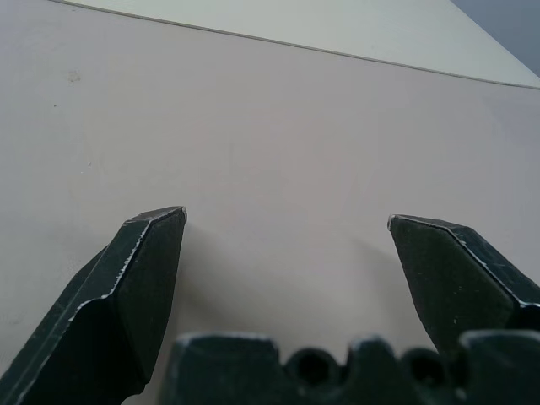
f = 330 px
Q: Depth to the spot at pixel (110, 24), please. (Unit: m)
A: Its depth is about 0.188 metres.
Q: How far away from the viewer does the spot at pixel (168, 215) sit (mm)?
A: It's 83 millimetres away.
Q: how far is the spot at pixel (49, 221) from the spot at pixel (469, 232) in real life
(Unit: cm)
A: ~11.7 centimetres
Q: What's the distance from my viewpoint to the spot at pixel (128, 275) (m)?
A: About 0.061 metres.
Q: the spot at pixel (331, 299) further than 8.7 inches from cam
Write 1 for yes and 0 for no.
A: 0
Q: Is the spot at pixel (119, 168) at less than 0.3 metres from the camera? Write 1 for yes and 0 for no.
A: 1
